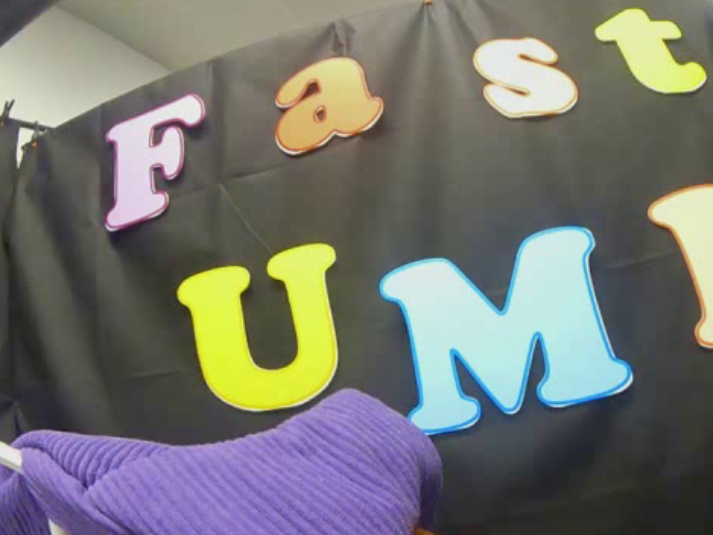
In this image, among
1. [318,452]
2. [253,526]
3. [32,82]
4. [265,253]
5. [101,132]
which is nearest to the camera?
[253,526]

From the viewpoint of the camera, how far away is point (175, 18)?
7.934ft

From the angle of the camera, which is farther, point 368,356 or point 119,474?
point 368,356

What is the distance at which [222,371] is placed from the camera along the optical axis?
0.852m

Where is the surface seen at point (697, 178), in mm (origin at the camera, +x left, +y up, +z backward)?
(-596, 194, -699)

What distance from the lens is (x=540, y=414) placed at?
66.7 cm

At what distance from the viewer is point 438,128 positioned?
870 millimetres

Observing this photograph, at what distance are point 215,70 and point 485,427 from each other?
1.084m

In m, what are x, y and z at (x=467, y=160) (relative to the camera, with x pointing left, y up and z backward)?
(-0.194, 0.219, -0.832)

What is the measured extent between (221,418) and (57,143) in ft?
3.260

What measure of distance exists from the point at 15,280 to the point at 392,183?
92.9 centimetres

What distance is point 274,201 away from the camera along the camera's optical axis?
0.935 metres

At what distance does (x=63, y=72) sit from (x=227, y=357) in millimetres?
1954

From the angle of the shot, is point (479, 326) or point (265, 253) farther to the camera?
point (265, 253)

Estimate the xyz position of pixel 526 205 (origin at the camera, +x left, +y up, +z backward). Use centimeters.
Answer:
(-28.3, 12.1, -77.5)

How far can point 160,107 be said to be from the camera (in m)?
1.088

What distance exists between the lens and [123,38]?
2.438 meters

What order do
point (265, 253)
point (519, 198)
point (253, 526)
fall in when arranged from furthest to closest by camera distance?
point (265, 253), point (519, 198), point (253, 526)

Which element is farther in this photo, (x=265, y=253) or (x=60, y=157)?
(x=60, y=157)

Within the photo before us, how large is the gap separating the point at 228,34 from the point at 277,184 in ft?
7.929

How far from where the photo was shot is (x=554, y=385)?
67.4 centimetres

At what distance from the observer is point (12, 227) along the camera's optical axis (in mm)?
1040

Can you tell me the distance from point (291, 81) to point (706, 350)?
101.2cm
